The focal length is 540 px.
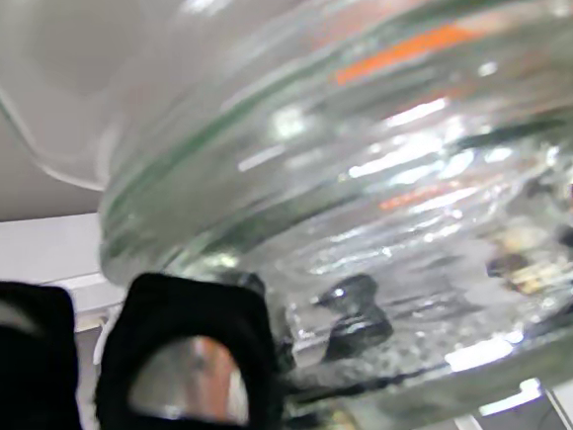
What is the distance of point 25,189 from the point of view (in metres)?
0.373

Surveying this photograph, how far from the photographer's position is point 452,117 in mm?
74

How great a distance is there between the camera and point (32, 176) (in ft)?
1.185

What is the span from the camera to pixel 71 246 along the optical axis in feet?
1.441

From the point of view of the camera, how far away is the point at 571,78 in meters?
0.075

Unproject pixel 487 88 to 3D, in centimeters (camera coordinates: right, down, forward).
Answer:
(2.5, -1.6, 7.4)

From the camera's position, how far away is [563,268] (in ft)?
0.270

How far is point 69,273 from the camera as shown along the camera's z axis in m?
0.422

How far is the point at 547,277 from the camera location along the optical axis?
0.270 ft

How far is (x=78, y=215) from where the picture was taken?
46.2 centimetres
